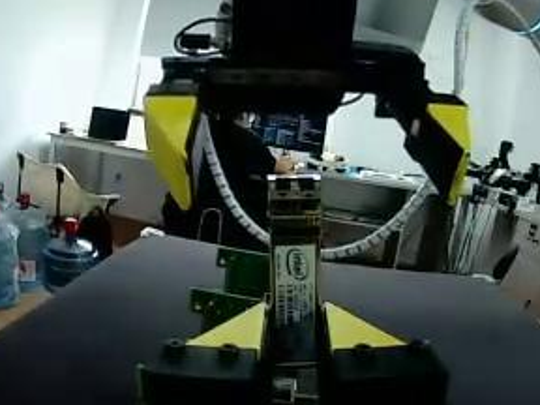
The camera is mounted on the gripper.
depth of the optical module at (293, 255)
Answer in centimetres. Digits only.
11.3
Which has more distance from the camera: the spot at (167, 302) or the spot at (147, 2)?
spot at (147, 2)
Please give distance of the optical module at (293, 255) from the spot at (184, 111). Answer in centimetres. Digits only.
6.8
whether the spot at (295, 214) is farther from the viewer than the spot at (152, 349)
No.
